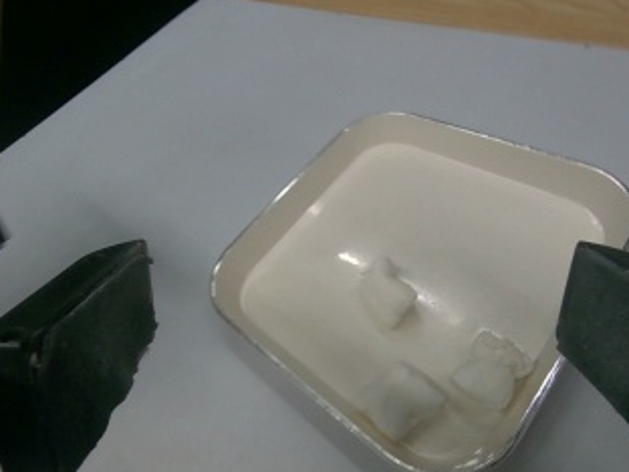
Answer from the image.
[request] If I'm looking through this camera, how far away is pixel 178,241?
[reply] around 26.7 cm
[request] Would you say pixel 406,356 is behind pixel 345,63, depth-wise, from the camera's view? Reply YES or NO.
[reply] NO
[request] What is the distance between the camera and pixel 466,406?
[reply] around 16.5 cm
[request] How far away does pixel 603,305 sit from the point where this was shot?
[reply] around 7.7 cm
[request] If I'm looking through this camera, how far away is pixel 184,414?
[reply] around 19.8 cm
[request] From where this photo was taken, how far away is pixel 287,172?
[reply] around 27.7 cm
